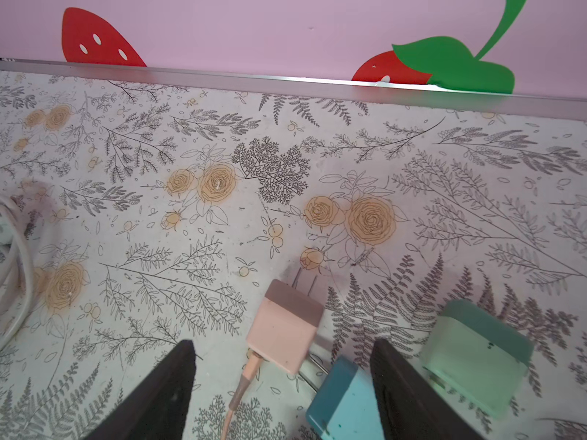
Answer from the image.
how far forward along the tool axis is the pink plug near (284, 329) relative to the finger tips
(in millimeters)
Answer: Still 54 millimeters.
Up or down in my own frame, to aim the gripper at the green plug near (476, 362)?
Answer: You'd move down.
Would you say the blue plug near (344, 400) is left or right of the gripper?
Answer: I'd say right.
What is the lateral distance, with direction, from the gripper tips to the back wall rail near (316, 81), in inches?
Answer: It comes to 1.6 inches right.
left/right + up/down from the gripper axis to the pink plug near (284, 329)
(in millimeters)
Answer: It's 2 millimeters right and 52 millimeters down.
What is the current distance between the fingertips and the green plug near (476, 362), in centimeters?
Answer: That's about 12.3 centimeters.
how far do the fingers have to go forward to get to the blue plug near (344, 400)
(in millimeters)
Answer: 21 millimeters from the fingertips.
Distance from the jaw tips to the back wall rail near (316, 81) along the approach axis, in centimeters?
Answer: Around 24.9 centimeters forward.
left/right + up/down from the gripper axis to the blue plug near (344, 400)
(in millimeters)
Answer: You'd move 38 millimeters right and 69 millimeters down.
